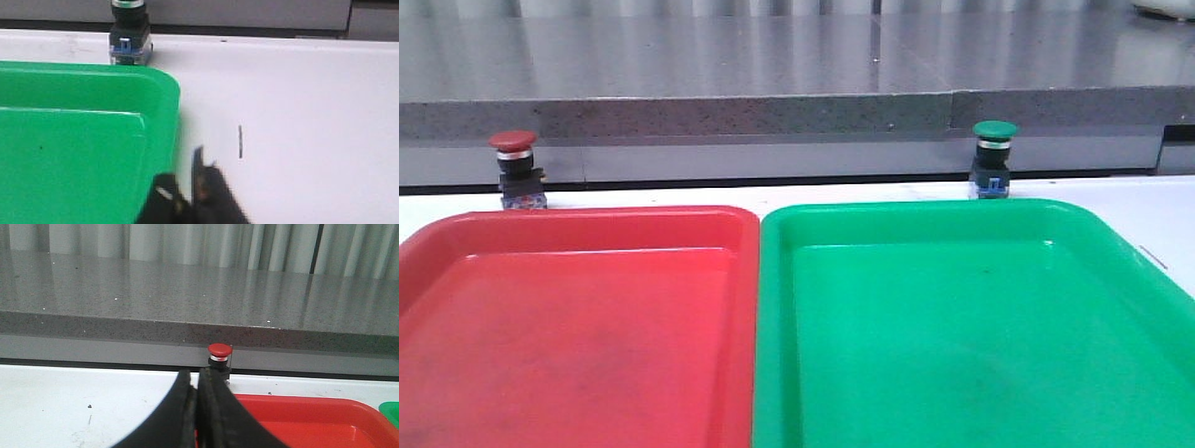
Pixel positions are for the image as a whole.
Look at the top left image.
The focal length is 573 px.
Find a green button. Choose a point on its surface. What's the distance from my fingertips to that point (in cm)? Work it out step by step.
Where the fingertips would meet: pixel (193, 216), depth ≈ 11.7 cm
Green button: pixel (127, 17), depth ≈ 47.8 cm
Ahead = object depth − fingertip depth = 47.8 − 11.7 = 36.1 cm
Right of the fingertips ≈ -4.5 cm
Down from the fingertips ≈ -6.6 cm
Total distance = √(ahead² + right² + down²) = √(36.1² + (-4.5)² + (-6.6)²) = 37.0 cm
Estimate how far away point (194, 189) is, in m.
0.102
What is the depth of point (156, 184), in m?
0.108
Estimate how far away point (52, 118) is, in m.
0.432
